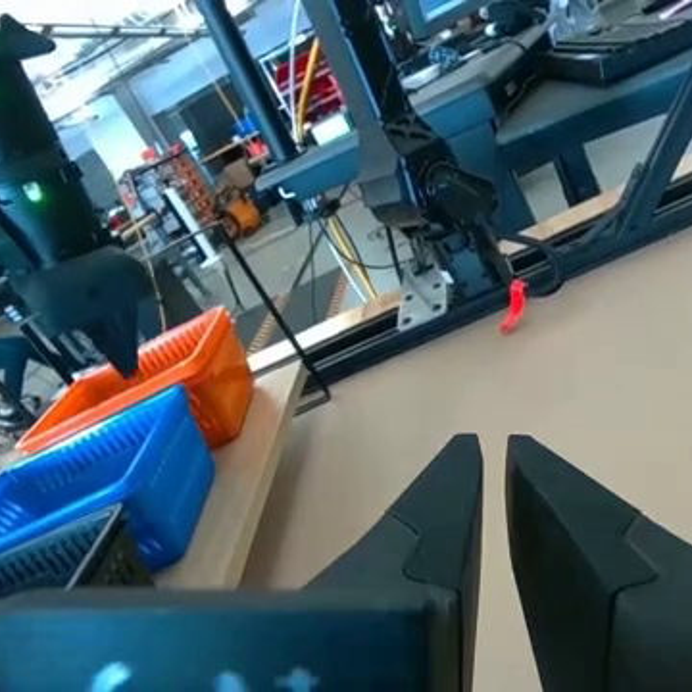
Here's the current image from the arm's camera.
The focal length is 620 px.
Operator: Should a planner that only sees the right half of the picture be able to grasp the orange basket located at column 206, row 366?
Robot: no
Operator: If you ran np.flipud on the photo, which side would the blue basket located at column 164, row 487 appear on, right or left?
Robot: left
Operator: Would the centre of the photo get closer to the blue basket located at column 164, row 487 if the blue basket located at column 164, row 487 were nudged slightly leftward?
Robot: no
